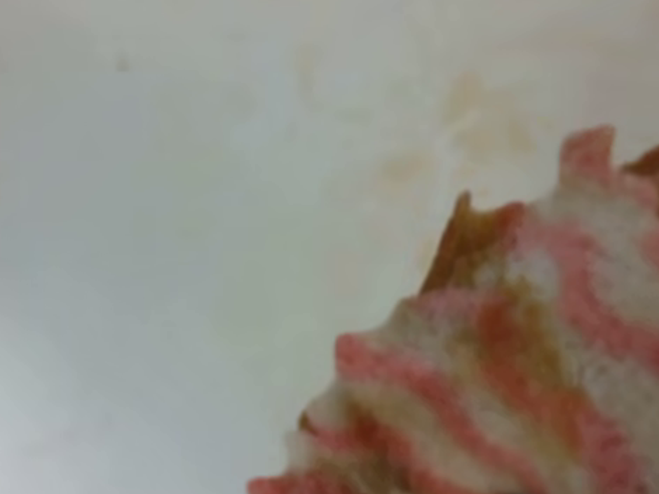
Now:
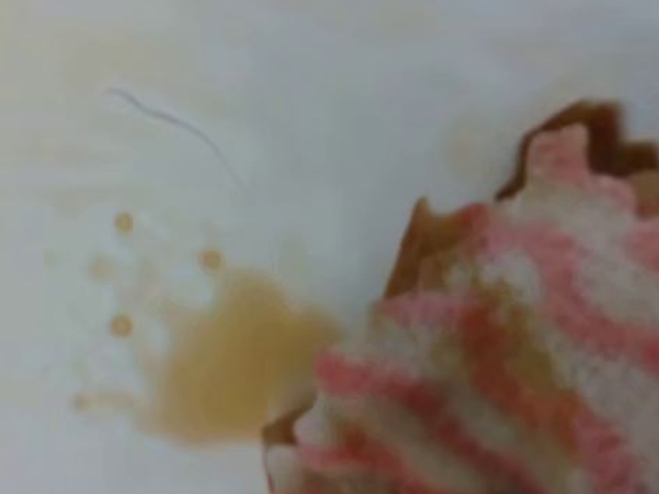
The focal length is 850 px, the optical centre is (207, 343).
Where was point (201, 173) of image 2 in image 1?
out of view
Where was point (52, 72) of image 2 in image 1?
out of view
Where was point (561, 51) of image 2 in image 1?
out of view
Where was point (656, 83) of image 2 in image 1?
out of view
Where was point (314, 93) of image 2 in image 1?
out of view
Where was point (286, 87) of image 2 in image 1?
out of view
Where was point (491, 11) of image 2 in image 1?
out of view
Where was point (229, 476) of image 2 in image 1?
out of view
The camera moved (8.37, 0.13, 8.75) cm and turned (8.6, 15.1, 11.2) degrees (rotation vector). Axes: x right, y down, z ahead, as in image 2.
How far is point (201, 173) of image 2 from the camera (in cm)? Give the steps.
Match in image 1: out of view, so can't triangulate
Estimated depth ≈ 17.4 cm
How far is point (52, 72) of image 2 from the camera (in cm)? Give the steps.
Match in image 1: out of view, so can't triangulate
Estimated depth ≈ 17.5 cm
